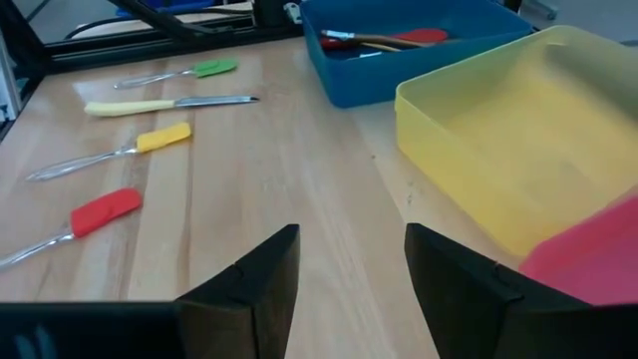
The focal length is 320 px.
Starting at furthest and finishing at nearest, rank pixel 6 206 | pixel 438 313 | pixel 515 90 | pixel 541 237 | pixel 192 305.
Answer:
pixel 515 90 → pixel 6 206 → pixel 541 237 → pixel 438 313 → pixel 192 305

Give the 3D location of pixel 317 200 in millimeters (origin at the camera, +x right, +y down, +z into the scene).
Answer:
(-3, 18, 307)

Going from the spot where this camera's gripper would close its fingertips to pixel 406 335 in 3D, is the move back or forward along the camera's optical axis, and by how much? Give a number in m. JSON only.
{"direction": "forward", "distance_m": 0.116}

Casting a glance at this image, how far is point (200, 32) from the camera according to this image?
0.504m

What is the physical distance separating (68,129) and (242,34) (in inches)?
11.02

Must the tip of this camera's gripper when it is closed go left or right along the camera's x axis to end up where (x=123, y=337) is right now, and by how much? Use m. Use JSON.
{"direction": "left", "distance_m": 0.033}

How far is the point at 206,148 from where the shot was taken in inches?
14.29

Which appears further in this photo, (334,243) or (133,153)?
(133,153)

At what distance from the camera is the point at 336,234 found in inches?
11.07

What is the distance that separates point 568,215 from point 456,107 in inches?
6.45

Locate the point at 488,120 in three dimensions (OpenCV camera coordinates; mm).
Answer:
(195, -71, 371)

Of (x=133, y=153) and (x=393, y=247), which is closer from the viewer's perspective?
(x=393, y=247)

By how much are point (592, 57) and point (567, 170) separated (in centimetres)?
14.9

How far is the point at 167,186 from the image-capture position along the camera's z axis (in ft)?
1.071

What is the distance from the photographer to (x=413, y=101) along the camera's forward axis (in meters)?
0.333

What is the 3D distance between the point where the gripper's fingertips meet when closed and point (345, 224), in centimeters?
18.0

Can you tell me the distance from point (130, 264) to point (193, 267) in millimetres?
56

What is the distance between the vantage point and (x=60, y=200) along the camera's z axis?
320 mm

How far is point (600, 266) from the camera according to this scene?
0.250m

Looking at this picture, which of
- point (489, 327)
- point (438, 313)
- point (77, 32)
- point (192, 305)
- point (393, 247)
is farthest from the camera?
point (77, 32)

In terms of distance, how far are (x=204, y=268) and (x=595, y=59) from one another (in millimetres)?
465

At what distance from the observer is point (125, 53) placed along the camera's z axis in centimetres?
49.5

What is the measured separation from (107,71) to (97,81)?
27mm

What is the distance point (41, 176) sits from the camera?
344 millimetres

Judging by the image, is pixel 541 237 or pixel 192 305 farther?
pixel 541 237

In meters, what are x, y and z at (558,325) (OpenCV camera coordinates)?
(0.034, 0.021, 0.046)

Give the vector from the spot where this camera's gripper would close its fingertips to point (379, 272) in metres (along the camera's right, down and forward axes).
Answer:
(0.036, 0.054, 0.147)
